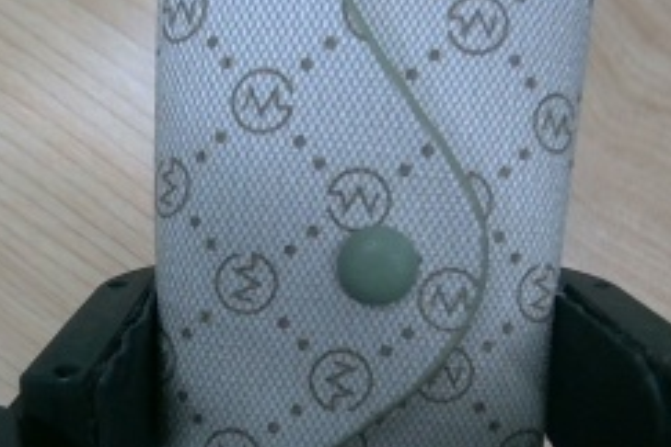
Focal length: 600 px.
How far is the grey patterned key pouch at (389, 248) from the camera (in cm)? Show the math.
Physical span ≈ 5.5 cm
Edges: (158, 248), (559, 248)
Apparent span = 559 - 158 = 401 px
Distance from the camera = focal length × physical span / apparent span = 600 × 5.5 / 401 = 8.2 cm
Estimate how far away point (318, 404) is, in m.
0.082
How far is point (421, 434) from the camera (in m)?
0.083
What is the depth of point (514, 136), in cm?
7.7
